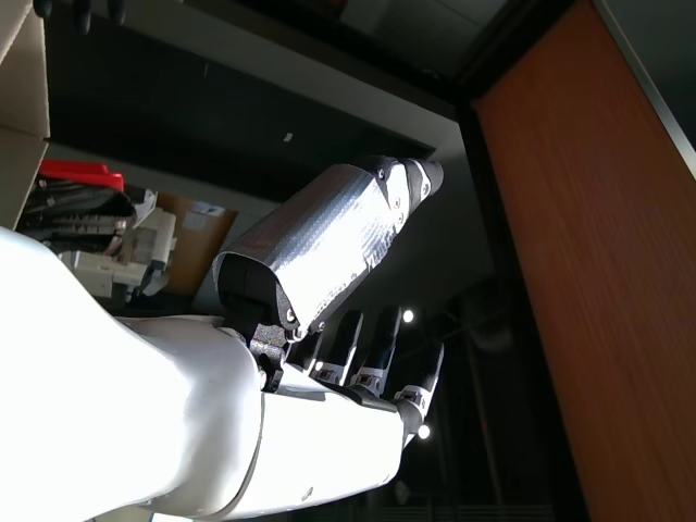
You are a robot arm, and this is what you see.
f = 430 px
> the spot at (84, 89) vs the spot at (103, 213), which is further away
spot at (84, 89)
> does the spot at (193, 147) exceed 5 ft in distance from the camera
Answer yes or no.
yes
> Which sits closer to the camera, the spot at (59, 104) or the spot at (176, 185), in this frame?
spot at (59, 104)
